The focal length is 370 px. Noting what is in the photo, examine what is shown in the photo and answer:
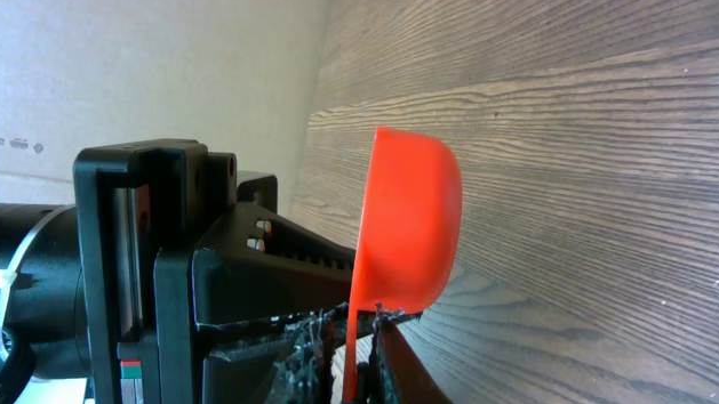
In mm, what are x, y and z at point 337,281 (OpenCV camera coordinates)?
(-6, 23, 110)

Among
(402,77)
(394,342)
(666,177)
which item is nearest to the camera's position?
(394,342)

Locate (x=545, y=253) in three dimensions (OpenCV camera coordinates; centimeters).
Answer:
(12.6, 3.5, 25.1)

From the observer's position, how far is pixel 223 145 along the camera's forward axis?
685 millimetres

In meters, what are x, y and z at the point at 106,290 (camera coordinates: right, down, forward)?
(-0.062, 0.022, 0.090)

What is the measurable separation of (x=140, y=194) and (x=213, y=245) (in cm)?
2.2

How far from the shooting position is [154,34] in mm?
605

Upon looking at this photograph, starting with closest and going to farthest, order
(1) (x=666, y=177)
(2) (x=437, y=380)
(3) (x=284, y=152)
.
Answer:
(1) (x=666, y=177), (2) (x=437, y=380), (3) (x=284, y=152)

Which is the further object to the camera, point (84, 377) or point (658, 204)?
point (658, 204)

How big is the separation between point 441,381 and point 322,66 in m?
0.602

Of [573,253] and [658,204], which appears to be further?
[573,253]

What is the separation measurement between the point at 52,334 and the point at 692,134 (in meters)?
0.275

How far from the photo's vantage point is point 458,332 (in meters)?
0.311

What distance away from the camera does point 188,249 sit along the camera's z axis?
0.312 feet

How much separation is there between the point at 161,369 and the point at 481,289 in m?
0.250

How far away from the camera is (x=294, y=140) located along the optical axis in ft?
2.468

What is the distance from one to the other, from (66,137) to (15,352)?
613 millimetres

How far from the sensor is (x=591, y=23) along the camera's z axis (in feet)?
0.800

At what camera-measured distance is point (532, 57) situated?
28.3 cm

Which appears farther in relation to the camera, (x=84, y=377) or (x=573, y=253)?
(x=573, y=253)

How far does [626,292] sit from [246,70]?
0.669 meters

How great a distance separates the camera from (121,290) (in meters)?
0.093

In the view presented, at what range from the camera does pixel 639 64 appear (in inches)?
8.46
